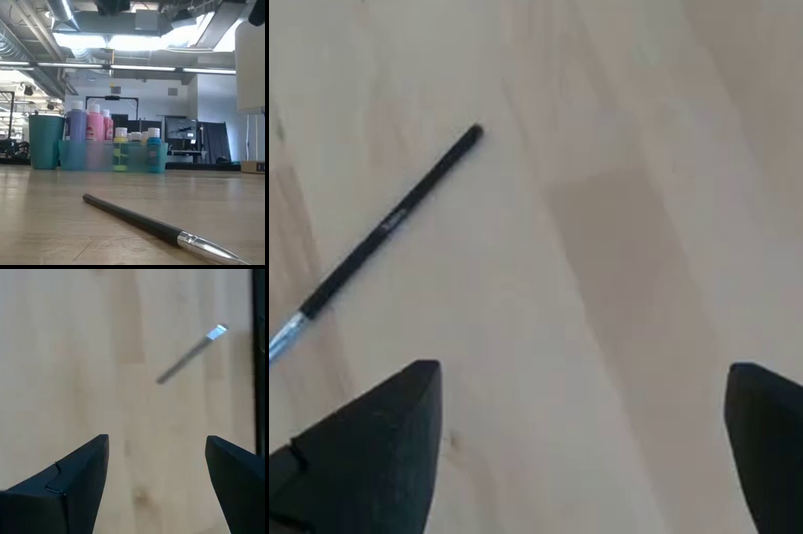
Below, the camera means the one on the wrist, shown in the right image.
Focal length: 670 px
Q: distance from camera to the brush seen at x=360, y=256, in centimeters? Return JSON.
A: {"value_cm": 26.1}
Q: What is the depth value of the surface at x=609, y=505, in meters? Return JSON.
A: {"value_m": 0.242}
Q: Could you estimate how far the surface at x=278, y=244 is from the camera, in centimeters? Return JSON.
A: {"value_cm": 26.3}
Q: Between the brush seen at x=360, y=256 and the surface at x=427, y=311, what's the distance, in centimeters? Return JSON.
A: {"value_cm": 3.5}
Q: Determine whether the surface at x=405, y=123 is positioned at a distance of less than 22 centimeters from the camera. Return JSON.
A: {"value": false}
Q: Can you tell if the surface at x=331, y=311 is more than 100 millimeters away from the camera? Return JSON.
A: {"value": true}
